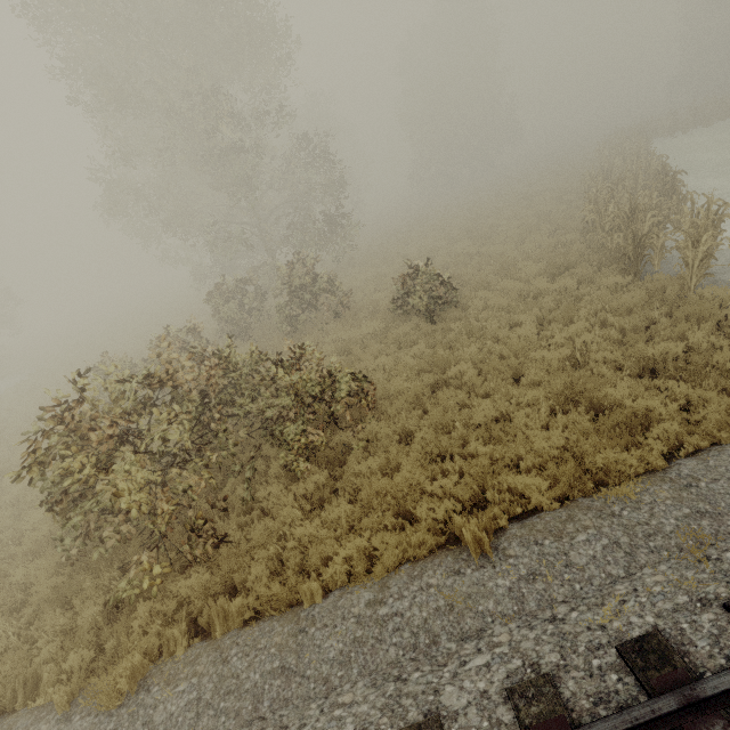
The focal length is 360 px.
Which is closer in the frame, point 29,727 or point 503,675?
point 503,675

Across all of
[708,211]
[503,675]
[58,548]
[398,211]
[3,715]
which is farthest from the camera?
[398,211]

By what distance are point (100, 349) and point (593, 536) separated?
30.6m

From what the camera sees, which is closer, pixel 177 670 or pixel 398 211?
pixel 177 670

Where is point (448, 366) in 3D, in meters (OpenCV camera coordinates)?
(2.03, 0.04, 8.82)

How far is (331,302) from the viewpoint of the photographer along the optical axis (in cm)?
1655

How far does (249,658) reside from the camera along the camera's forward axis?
4312mm

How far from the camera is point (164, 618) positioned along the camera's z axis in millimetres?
5363

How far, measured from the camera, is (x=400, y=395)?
343 inches

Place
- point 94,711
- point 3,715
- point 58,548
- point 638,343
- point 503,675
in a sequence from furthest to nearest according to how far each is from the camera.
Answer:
point 638,343, point 58,548, point 3,715, point 94,711, point 503,675

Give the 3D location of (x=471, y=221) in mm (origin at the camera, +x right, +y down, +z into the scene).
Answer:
(6634, -8904, 22703)

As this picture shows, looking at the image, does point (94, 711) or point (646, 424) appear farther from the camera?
point (646, 424)

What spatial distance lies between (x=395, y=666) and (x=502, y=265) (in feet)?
43.5

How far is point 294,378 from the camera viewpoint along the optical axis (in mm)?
6758

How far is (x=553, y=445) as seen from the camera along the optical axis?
5.86 metres

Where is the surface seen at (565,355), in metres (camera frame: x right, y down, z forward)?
(4.25, -0.21, 7.75)

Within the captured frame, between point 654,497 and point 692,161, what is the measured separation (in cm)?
2658

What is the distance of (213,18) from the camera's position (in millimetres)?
16891

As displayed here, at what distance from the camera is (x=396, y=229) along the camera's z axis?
30.3m

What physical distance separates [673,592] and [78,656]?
7378 millimetres
